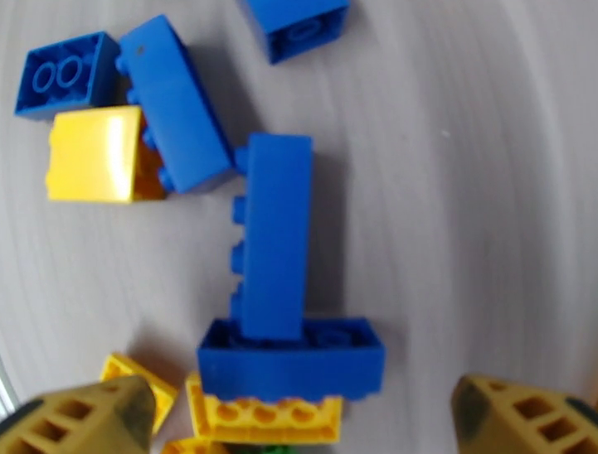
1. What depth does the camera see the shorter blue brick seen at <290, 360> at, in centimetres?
about 10.7 centimetres
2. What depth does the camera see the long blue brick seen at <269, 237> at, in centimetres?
about 10.4 centimetres
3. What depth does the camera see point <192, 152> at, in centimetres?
about 10.1 centimetres
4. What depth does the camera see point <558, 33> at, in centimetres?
about 12.9 centimetres
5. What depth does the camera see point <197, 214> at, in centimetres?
about 13.3 centimetres
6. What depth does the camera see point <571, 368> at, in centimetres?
about 14.8 centimetres
